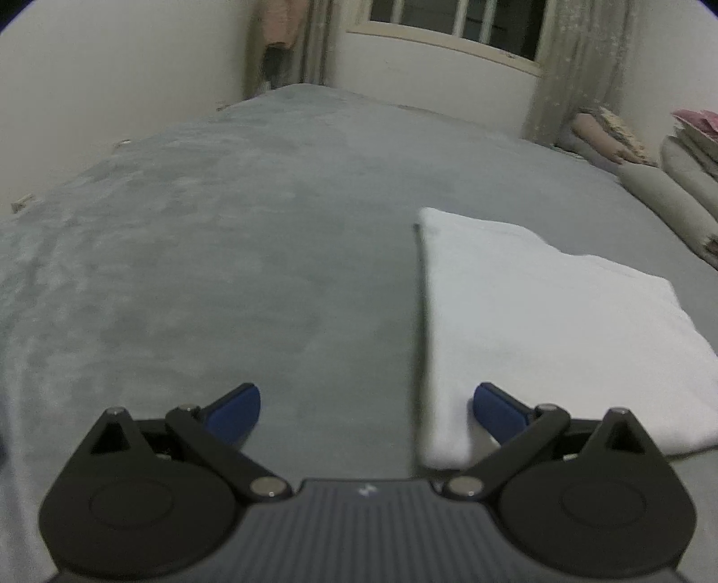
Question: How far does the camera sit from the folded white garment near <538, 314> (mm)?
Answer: 206 mm, roughly.

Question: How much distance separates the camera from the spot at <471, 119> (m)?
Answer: 2.084 m from the camera.

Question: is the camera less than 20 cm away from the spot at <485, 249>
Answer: nope

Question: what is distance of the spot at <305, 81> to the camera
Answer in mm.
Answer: It's about 1848 mm away.

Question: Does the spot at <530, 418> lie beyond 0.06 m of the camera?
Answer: yep

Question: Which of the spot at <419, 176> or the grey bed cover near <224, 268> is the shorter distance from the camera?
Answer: The nearer one is the grey bed cover near <224, 268>.

